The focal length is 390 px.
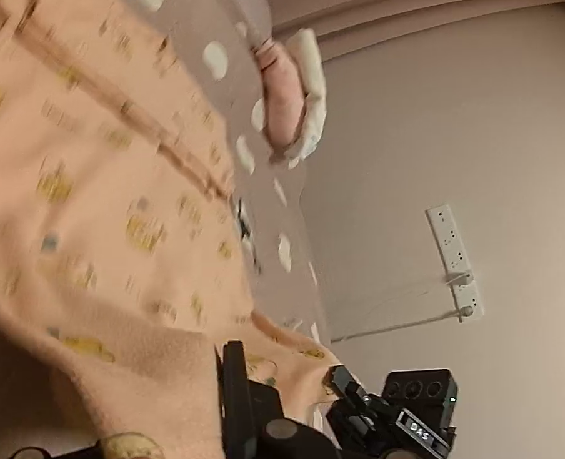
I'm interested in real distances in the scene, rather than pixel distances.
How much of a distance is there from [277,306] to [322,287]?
2.591 ft

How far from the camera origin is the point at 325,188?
4.832 feet

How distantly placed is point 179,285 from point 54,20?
23.8cm

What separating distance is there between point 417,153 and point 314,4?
734mm

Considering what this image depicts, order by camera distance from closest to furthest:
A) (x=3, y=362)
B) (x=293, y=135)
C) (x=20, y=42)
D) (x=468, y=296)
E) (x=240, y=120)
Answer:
1. (x=3, y=362)
2. (x=20, y=42)
3. (x=240, y=120)
4. (x=293, y=135)
5. (x=468, y=296)

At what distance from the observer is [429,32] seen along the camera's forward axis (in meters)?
1.59

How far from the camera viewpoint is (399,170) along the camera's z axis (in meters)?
1.41

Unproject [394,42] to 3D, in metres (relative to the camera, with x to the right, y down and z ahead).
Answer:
(0.558, -0.884, 1.629)

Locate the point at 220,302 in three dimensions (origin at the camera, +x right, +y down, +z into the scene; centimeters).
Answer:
(-5.9, 7.0, 36.2)

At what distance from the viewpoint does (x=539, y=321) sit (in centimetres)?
106.1

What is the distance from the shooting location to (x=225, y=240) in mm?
428

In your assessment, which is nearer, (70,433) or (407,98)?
(70,433)

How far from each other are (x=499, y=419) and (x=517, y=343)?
0.836ft

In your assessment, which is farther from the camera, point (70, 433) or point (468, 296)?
point (468, 296)

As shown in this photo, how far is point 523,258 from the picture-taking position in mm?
1147

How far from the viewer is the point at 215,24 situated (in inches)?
23.37

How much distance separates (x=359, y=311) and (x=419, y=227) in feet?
1.19

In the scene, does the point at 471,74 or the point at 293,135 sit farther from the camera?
the point at 471,74

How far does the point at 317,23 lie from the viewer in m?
1.50

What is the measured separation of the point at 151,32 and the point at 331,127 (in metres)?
1.23

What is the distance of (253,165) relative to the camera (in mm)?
683

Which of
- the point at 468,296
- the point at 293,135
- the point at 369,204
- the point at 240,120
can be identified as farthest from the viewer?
the point at 369,204

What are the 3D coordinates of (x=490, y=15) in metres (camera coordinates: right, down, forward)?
(1.065, -1.050, 1.479)
